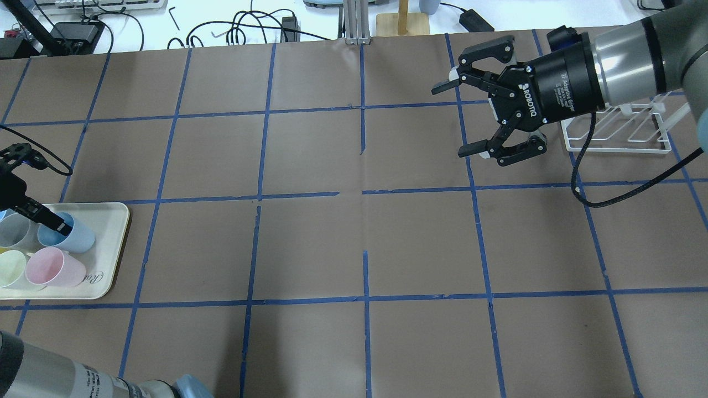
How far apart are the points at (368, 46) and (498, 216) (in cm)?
57.2
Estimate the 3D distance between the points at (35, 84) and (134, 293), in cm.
73.0
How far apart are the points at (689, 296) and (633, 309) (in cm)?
11.8
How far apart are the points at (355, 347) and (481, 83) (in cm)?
53.6
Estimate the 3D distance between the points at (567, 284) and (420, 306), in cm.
29.7
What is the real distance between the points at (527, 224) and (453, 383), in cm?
36.4
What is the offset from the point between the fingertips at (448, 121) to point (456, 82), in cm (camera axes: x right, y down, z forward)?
-0.1, -3.8, -4.5
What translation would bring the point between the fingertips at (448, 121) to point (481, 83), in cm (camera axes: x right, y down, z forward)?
2.3, -3.1, -6.2
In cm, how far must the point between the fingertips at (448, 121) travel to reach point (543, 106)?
12.3
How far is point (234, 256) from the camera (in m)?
0.836
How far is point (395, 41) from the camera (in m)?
1.063
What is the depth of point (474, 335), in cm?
74.4
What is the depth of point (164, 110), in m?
1.011
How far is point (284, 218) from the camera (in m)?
0.867
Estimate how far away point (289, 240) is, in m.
0.843
